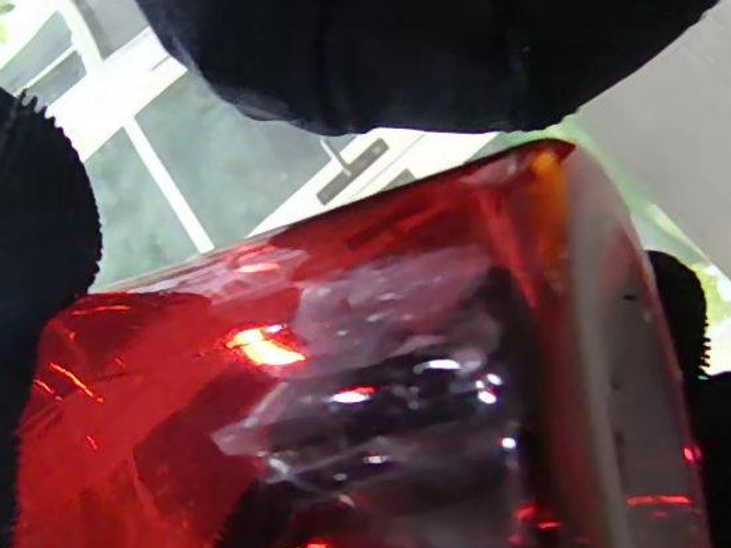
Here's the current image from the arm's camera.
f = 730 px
<question>depth from camera for the spot at pixel (727,240)
(in cm)</question>
<answer>44.2 centimetres</answer>
<question>Is the spot at pixel (112,137) more than 100 centimetres from where the picture was taken? Answer yes or no.</question>
<answer>no</answer>
<question>Can you estimate how far the spot at pixel (25,45) is from the spot at pixel (78,126)? (in cm)</question>
<answer>18.0 centimetres</answer>
<question>depth from camera for the spot at pixel (307,45)
(in cm)</question>
<answer>12.4 centimetres</answer>
<question>Range to the spot at pixel (296,88)? (in cm)</question>
<answer>13.0 centimetres</answer>
